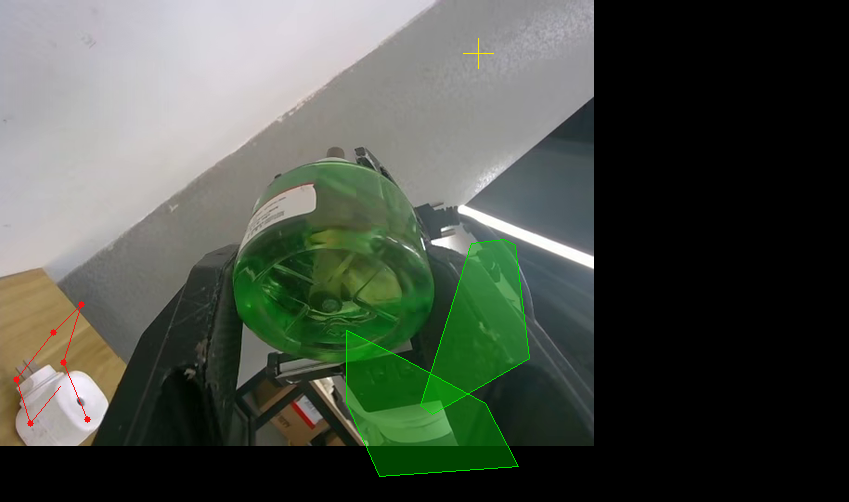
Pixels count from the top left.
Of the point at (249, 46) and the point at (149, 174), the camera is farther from the point at (149, 174).
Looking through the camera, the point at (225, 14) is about 25.0 cm away.
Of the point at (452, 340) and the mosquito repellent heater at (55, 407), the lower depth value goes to the point at (452, 340).
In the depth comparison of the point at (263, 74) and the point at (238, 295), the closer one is the point at (238, 295).
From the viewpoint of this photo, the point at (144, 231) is 63.1 cm away.
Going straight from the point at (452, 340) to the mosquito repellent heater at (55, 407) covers 35.1 cm.
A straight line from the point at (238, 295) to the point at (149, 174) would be 42.6 cm long.
